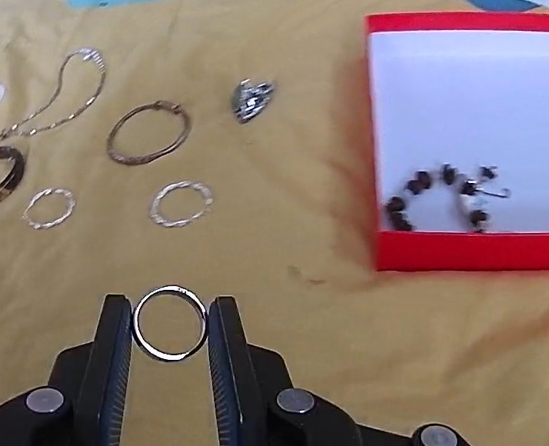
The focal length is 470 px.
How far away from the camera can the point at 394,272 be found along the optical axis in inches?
10.00

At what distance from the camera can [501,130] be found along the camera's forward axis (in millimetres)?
306

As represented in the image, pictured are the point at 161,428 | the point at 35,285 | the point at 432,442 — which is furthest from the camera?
the point at 35,285

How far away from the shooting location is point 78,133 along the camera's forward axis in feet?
1.24

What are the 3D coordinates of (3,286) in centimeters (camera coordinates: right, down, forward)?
(-17.8, 4.5, 27.7)

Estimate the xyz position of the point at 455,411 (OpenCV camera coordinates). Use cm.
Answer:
(8.9, 8.8, 20.2)

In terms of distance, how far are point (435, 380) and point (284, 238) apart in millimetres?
119

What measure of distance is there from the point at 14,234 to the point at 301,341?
0.22 meters

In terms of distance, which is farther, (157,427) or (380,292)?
(380,292)

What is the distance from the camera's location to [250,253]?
0.28 metres

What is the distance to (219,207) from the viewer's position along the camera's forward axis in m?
0.30

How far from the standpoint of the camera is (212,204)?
304 mm

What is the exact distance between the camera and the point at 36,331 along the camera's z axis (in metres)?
0.25

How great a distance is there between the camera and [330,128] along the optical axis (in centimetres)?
33.1

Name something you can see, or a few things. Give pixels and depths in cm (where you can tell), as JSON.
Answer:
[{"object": "silver ring", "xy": [171, 290]}, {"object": "yellow bedspread", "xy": [313, 357], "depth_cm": 23.1}]

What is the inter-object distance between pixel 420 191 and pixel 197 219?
5.53 inches

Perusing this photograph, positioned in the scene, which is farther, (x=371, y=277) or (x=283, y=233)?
(x=283, y=233)

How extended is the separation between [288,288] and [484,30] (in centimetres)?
26.7
